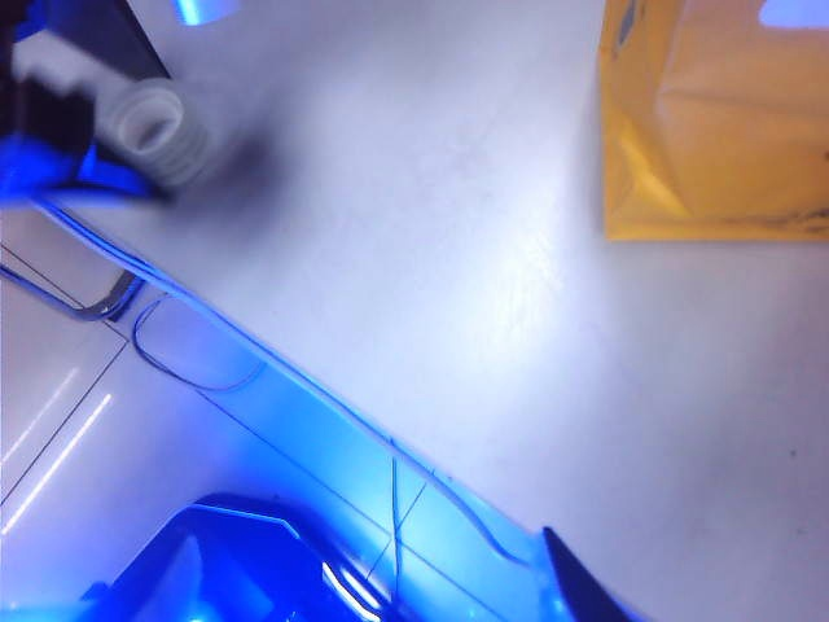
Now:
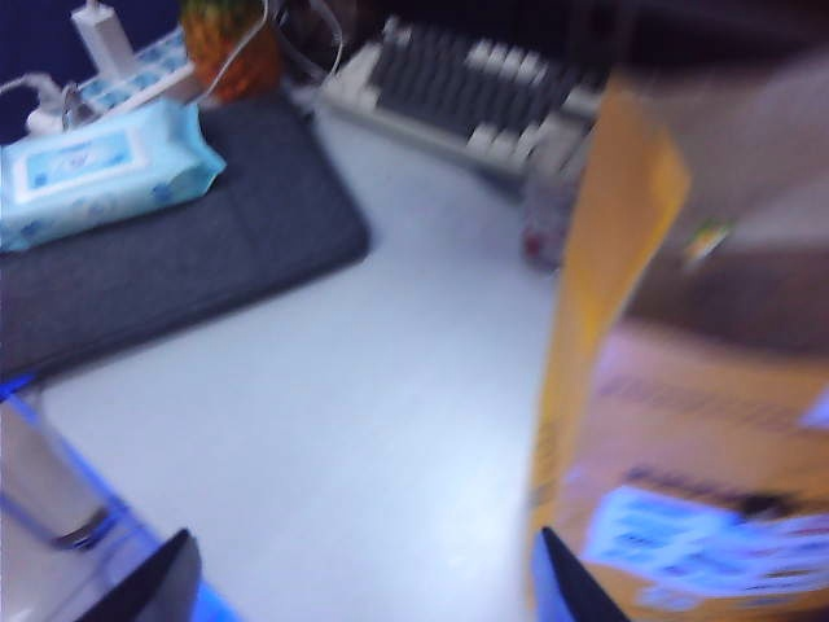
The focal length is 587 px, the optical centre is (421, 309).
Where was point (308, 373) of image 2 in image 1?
out of view
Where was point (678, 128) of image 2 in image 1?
out of view
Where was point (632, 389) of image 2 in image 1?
out of view
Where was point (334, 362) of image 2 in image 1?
out of view
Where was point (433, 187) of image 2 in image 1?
out of view
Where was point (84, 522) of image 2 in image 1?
[103, 296]
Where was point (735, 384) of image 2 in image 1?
out of view
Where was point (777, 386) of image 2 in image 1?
out of view
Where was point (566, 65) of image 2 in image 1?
out of view
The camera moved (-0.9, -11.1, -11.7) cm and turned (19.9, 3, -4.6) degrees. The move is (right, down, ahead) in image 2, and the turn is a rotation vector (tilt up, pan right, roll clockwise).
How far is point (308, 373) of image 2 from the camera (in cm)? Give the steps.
In image 1: out of view, so can't triangulate
Estimated depth ~ 46.0 cm
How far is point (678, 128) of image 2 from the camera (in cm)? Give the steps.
In image 1: out of view, so can't triangulate
Estimated depth ~ 17.2 cm
